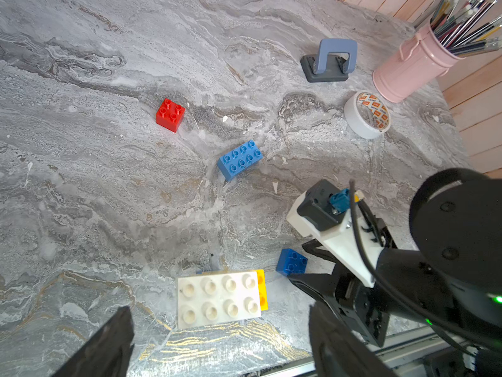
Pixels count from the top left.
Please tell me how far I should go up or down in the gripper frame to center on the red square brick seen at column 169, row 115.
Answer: Up 44 millimeters.
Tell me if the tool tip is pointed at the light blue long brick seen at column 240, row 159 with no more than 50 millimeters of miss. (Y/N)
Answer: Y.
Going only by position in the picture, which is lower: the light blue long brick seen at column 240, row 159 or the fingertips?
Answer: The fingertips.
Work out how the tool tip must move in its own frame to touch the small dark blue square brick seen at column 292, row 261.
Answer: Right 95 millimeters, then down 117 millimeters, then forward 151 millimeters.
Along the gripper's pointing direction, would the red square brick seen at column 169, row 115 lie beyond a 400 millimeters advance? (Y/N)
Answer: N.
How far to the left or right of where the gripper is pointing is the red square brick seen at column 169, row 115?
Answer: Left 73 millimeters.
